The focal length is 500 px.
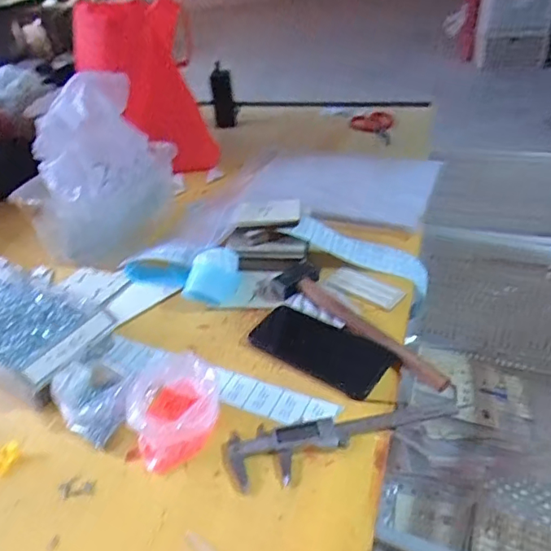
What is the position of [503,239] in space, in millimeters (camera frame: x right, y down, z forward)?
(429, -67, 939)

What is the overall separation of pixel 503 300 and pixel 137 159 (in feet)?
2.483

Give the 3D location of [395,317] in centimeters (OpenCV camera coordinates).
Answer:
(15.7, 5.4, 64.9)

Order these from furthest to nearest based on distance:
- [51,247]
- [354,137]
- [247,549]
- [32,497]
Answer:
[354,137]
[51,247]
[32,497]
[247,549]

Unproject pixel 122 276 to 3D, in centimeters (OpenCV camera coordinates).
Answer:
(-23.0, 0.1, 75.0)

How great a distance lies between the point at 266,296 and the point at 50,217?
1.148 feet

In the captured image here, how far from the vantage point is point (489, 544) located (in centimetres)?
75.5

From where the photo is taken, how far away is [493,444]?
0.855 meters

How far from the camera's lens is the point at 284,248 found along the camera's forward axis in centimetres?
71.4

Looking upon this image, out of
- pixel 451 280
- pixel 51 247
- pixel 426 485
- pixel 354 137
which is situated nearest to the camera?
pixel 51 247

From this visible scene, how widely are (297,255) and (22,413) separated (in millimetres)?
396

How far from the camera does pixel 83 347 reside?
55.6 cm

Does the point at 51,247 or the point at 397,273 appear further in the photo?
the point at 51,247

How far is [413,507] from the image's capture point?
0.830 meters

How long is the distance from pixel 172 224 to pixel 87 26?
369 millimetres

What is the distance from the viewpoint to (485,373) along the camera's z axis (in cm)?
102.5

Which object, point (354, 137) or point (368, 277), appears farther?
point (354, 137)

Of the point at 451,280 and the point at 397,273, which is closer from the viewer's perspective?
the point at 397,273

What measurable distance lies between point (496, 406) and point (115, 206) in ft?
2.500

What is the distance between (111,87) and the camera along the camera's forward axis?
29.35 inches

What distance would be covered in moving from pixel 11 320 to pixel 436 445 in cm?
69.0

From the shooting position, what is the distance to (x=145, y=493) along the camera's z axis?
1.511ft

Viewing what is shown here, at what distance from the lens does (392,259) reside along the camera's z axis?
0.733 meters
